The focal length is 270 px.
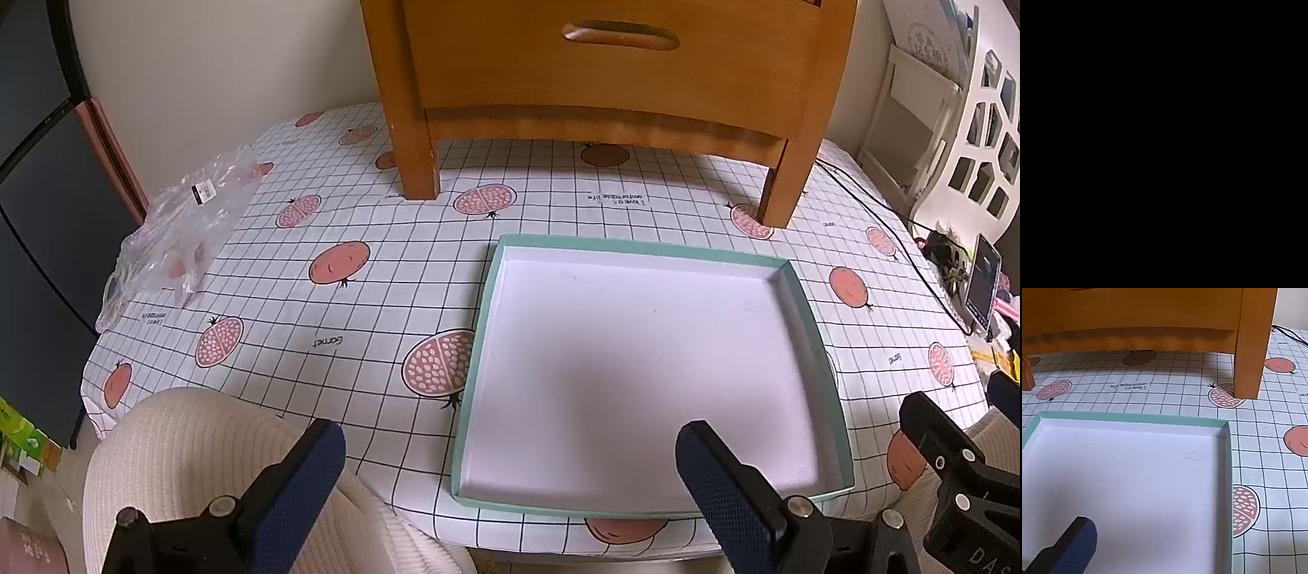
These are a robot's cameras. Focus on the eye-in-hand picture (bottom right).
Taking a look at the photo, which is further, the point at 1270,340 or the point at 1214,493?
the point at 1270,340

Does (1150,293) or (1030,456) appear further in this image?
(1030,456)

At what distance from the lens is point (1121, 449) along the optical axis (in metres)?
0.359

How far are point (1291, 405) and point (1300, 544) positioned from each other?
246 millimetres

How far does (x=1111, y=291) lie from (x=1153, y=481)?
0.260 metres

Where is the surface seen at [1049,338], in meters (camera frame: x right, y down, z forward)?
(-0.201, -0.156, 0.404)

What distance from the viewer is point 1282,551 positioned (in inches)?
9.42

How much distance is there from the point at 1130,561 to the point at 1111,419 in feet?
0.662

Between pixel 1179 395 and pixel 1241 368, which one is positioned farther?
pixel 1179 395

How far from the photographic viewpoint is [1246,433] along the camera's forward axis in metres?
0.369

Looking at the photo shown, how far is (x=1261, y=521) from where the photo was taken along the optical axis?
0.269 meters

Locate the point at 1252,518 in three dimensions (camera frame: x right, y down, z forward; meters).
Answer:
(0.095, 0.097, 0.271)

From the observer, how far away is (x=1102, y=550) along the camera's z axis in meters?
0.258

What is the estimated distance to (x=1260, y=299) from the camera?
11.99 inches

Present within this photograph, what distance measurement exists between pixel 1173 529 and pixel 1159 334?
0.270 metres

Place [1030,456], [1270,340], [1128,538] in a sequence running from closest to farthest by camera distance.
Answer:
[1128,538]
[1030,456]
[1270,340]

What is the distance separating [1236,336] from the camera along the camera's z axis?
1.167 ft

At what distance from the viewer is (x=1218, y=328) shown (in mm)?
343

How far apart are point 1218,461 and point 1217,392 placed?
0.152m

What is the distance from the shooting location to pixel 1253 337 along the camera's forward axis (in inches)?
13.68

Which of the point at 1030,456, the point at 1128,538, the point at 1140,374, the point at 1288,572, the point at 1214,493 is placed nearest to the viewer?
the point at 1288,572

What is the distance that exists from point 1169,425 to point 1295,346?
0.424m

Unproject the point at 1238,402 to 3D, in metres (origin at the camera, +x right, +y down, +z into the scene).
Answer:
(0.119, -0.047, 0.422)
